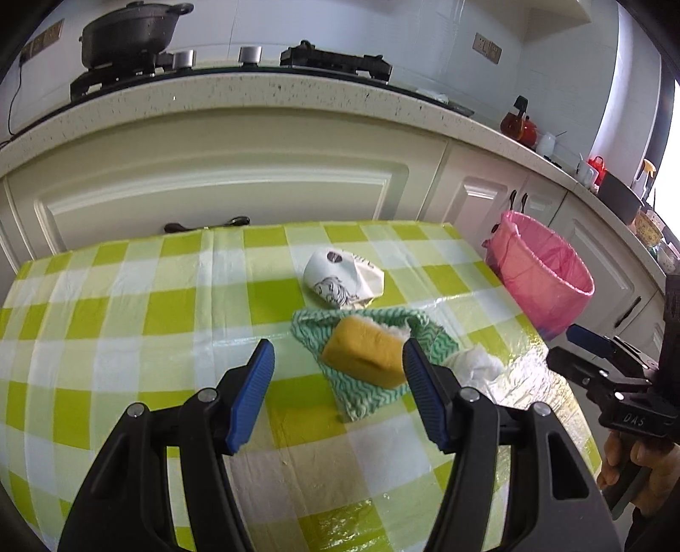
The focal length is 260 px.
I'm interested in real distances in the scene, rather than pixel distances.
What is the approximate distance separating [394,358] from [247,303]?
15.3cm

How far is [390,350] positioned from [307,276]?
11.1 cm

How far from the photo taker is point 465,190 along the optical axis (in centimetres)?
45.6

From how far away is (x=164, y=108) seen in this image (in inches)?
7.27

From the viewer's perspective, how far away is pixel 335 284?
9.28 inches

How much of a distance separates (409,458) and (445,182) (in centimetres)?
43.0

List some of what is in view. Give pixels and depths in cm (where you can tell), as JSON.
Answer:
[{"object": "green zigzag cloth", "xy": [429, 335], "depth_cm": 21.5}, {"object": "yellow sponge", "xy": [364, 352], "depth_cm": 17.3}, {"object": "speckled counter", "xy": [254, 91], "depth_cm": 21.2}, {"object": "white tissue wad", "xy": [474, 364], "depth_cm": 19.4}, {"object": "crumpled white paper cup", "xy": [344, 278], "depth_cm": 23.8}, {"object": "black pot", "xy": [127, 31]}]

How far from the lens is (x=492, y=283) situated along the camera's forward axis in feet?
1.179

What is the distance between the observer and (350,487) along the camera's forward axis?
14.8cm

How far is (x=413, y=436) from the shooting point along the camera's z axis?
0.184 meters

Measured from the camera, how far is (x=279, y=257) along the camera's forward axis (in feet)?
1.005

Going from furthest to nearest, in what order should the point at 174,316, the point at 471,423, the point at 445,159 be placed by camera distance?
the point at 445,159, the point at 174,316, the point at 471,423

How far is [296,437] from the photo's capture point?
17.1 centimetres

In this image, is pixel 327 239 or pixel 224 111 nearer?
pixel 224 111

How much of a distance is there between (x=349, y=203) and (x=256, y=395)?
352 millimetres

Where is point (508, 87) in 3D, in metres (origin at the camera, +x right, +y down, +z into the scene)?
(0.814, -0.924, 0.796)

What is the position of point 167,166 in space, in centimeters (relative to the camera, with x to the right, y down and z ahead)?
(-21.5, -14.3, 25.6)
